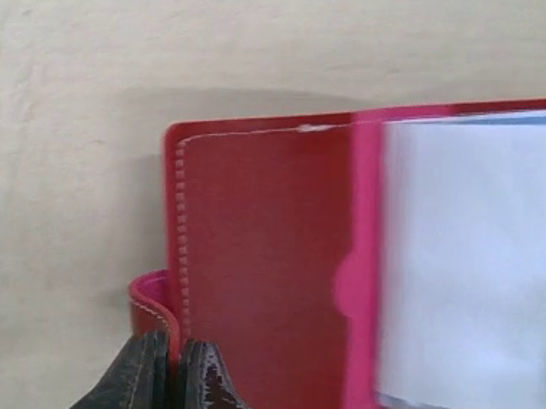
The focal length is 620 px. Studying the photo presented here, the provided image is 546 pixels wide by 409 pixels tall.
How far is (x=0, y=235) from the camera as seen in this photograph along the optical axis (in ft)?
0.57

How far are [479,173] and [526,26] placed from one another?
59 millimetres

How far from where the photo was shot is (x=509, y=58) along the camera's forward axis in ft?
0.71

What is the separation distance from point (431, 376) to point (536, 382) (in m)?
0.03

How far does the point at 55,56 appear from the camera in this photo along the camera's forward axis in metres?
0.17

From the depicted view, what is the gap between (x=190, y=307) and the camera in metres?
0.17

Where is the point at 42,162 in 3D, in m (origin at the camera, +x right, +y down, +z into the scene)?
(-0.067, -0.012, 0.174)

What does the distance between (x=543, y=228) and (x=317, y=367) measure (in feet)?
0.26

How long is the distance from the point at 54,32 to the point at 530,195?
143 millimetres

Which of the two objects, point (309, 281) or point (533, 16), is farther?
point (533, 16)

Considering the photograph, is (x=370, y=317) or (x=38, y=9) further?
(x=370, y=317)

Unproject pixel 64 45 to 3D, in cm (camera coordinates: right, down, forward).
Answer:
(-5.9, -4.5, 17.2)

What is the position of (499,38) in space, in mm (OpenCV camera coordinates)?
(72, -53, 213)

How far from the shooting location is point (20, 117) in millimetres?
171

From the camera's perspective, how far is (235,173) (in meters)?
0.17

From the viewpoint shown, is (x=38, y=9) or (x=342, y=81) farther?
(x=342, y=81)

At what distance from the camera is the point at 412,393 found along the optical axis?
0.673ft

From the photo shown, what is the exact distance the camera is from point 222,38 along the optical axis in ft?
0.61

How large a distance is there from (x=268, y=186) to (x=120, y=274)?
2.09 inches

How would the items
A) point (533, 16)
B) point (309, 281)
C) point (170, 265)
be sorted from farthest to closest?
point (533, 16) > point (309, 281) > point (170, 265)

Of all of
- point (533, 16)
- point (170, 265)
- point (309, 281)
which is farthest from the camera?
point (533, 16)

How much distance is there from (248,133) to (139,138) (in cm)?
3.4

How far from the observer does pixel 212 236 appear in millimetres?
170
